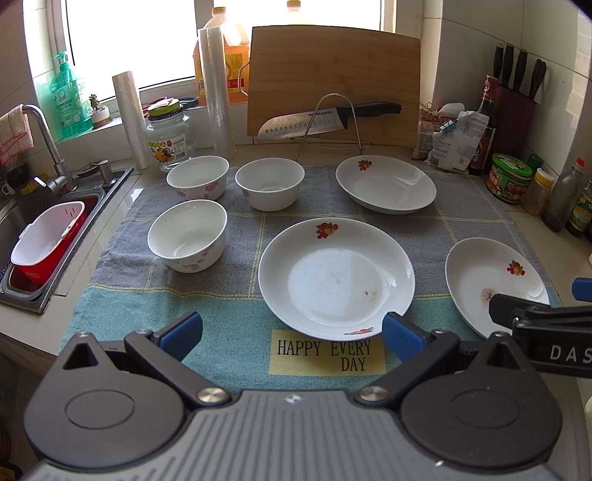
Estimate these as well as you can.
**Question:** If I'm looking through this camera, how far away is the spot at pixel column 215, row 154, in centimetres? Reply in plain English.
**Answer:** From the lens, the spot at pixel column 215, row 154 is about 57.3 centimetres away.

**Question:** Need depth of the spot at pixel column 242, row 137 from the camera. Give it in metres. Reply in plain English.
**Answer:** The estimated depth of the spot at pixel column 242, row 137 from the camera is 0.622 metres.

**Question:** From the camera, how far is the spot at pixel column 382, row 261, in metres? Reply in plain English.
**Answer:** The spot at pixel column 382, row 261 is at a depth of 0.344 metres.

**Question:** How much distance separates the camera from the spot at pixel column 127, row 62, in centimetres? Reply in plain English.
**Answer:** The distance between the lens and the spot at pixel column 127, row 62 is 57.3 centimetres.

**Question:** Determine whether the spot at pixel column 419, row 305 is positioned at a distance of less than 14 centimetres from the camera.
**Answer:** No

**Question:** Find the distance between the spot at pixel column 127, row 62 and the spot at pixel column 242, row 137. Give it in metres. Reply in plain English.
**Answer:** In the real scene, the spot at pixel column 127, row 62 and the spot at pixel column 242, row 137 are separated by 0.478 metres, point to point.

